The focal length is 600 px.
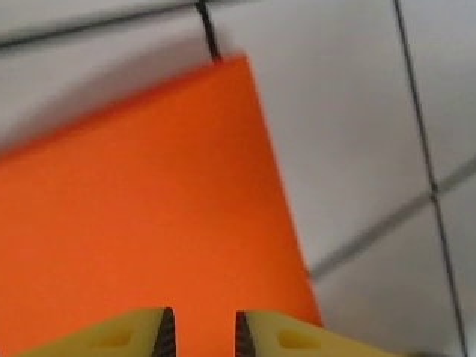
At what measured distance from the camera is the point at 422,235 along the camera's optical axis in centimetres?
25.9

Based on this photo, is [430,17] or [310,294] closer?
[310,294]

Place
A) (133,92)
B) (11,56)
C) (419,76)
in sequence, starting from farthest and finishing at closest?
1. (419,76)
2. (133,92)
3. (11,56)

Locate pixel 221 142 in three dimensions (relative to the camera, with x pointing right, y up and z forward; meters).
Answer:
(-0.005, 0.011, 0.181)

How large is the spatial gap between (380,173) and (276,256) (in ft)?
0.210

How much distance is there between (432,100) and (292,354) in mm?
208

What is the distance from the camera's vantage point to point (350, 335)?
22.9 cm

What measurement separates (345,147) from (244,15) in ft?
0.214

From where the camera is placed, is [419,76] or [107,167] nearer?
[107,167]

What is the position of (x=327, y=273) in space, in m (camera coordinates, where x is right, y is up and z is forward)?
(0.032, -0.033, 0.220)

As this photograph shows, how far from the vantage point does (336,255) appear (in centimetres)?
22.3

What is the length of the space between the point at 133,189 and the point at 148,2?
0.053 m

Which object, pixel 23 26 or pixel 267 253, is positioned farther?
pixel 267 253

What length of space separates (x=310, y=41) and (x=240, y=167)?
2.23 inches

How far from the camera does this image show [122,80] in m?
0.162

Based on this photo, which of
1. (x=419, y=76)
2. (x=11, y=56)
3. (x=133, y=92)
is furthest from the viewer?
(x=419, y=76)

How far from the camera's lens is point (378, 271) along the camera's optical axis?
240 millimetres

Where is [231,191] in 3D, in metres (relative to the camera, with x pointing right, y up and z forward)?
(-0.002, -0.004, 0.185)

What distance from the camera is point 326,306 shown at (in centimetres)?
22.0

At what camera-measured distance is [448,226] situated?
271mm

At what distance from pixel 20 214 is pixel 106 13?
0.058m

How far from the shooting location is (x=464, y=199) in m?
0.280

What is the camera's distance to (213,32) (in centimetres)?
18.1
